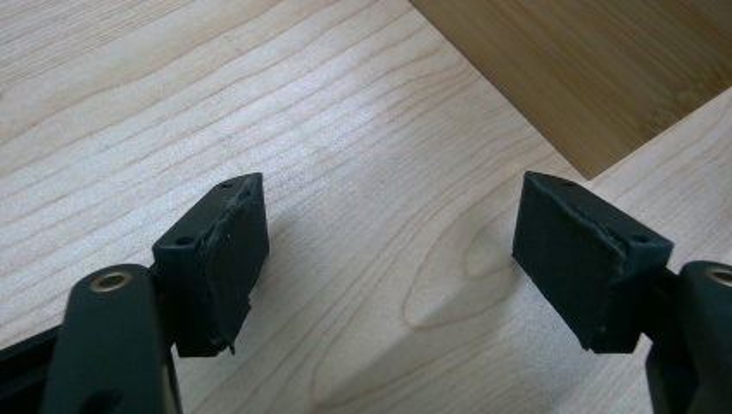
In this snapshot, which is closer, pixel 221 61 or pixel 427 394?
pixel 427 394

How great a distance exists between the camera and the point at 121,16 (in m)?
0.128

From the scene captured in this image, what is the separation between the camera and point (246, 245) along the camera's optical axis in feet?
0.264

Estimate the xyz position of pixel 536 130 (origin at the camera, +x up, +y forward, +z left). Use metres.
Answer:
(0.025, 0.119, -0.054)

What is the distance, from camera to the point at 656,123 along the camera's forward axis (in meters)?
0.086

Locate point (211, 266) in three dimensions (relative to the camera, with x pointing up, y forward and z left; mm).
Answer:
(-10, 66, 27)

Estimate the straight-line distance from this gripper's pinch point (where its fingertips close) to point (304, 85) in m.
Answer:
0.052

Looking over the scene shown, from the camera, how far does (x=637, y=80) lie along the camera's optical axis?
0.085 meters

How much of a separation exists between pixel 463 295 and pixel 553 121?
5.9 centimetres

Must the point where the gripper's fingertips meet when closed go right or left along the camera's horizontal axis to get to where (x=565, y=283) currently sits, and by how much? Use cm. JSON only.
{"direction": "right", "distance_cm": 3.0}

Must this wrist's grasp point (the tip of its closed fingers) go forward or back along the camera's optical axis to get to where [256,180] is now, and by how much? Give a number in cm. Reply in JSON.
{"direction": "back", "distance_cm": 2.4}

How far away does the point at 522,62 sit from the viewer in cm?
10.9

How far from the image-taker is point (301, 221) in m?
0.106

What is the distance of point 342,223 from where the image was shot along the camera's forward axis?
10.7 cm

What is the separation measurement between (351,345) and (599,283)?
5.8 centimetres

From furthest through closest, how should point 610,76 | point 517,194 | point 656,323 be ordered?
point 517,194, point 610,76, point 656,323

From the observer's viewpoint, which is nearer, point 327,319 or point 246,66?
point 327,319

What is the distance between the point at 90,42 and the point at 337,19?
0.272 feet

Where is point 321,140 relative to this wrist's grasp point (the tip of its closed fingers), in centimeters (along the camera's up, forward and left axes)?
(2.2, 0.4, 2.3)

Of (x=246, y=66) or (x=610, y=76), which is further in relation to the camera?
(x=246, y=66)

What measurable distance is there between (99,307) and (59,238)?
61mm

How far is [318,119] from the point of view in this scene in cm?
11.8

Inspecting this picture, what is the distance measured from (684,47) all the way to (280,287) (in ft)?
0.342

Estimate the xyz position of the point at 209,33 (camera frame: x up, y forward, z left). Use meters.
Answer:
(0.059, 0.127, 0.054)

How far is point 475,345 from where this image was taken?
0.318 feet

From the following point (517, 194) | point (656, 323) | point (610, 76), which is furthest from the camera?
point (517, 194)

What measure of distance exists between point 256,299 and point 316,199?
0.105ft
